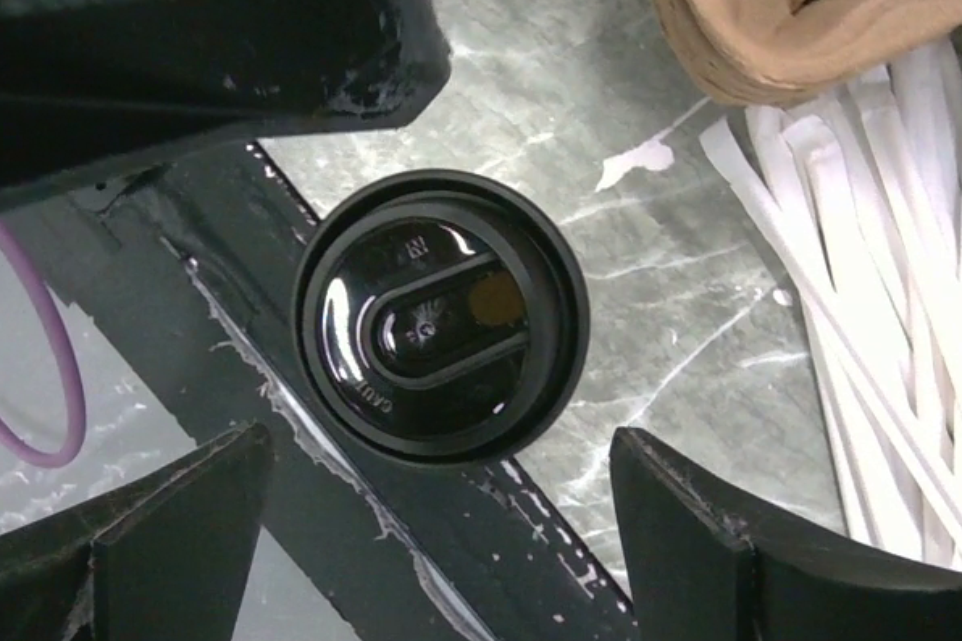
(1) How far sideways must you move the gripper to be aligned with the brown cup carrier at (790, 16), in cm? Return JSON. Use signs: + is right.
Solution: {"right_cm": 11.4}
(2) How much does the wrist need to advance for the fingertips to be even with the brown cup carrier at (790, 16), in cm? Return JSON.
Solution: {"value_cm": 15.7}
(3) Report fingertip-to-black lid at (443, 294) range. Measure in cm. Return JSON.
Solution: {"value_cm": 5.7}
